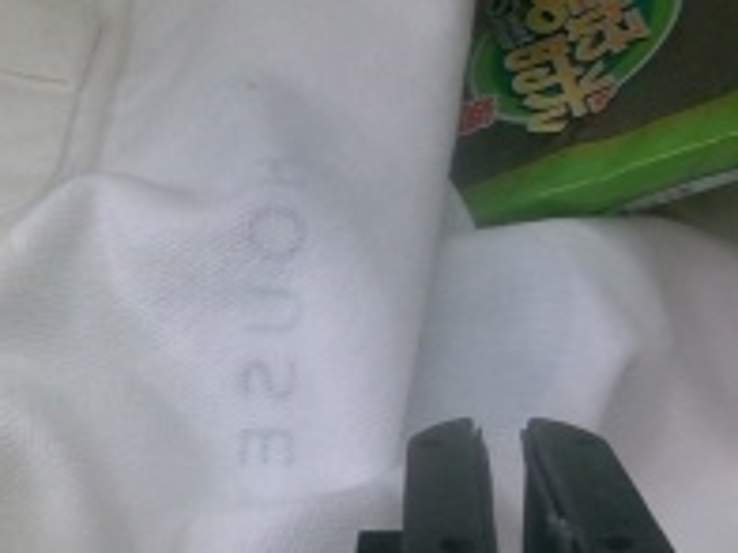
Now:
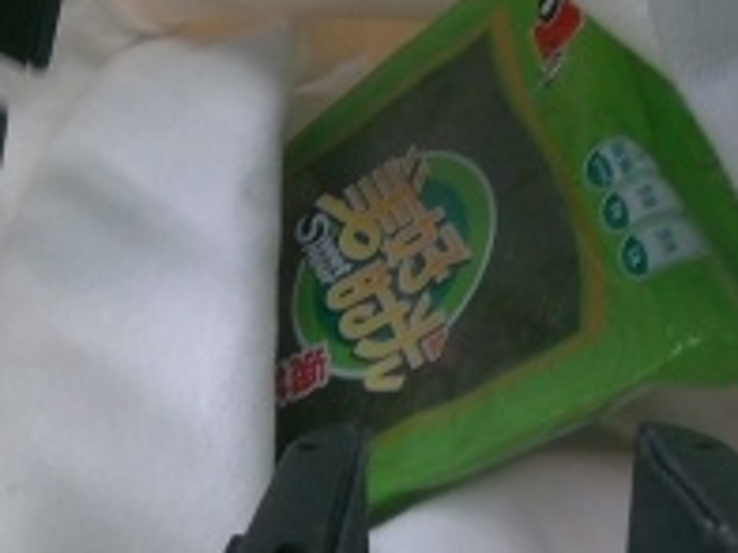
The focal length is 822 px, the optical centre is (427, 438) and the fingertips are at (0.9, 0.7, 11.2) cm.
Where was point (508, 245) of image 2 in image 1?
[686, 27]
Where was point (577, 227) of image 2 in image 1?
out of view
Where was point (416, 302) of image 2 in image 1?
[588, 68]
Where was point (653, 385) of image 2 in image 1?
out of view
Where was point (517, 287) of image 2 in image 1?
[687, 59]
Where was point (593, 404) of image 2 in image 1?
out of view
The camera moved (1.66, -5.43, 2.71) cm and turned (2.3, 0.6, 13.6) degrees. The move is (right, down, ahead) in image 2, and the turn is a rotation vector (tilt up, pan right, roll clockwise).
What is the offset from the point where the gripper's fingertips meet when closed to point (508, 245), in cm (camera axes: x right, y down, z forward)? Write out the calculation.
Match in image 1: (686, 27)
Lens distortion: small
Without the rotation = (686, 27) rotated by (-2.3, -0.6, -13.6) degrees = (574, 21)
Parallax in y = 21 - 245 = -224 px
Pixels from centre = 21 - 438 = -417 px
Depth = (focal length * move down - pixels from centre * move ahead) / parallax = (822 * (-5.43) - (-417) * 2.71) / (-224) = (-4463.46 - (-1130.07)) / (-224) = -3333.39 / (-224) = 14.9 cm
Right of the camera = (x - centre x) * depth / focal length = (508 - 427) * 14.9 / 822 = 1.5 cm
Down from the camera = (y - centre y) * depth / focal length = (245 - 438) * 14.9 / 822 = -3.5 cm
Offset = (right, down, depth) - fingertips = (1.5, -3.5, 14.9) - (0.9, 0.7, 11.2) = (0.6, -4.2, 3.7) cm
Between the fingers? no
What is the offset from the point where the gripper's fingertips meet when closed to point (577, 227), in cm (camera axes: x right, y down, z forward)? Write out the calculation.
Match in image 1: out of view, so can't triangulate
Estimated depth ≈ 13.3 cm
Right of the camera = (x - centre x) * depth / focal length = (577 - 427) * 13.3 / 822 = 2.4 cm
Down from the camera = (y - centre y) * depth / focal length = (227 - 438) * 13.3 / 822 = -3.4 cm
Offset = (right, down, depth) - fingertips = (2.4, -3.4, 13.3) - (0.9, 0.7, 11.2) = (1.5, -4.1, 2.1) cm
Between the fingers? no
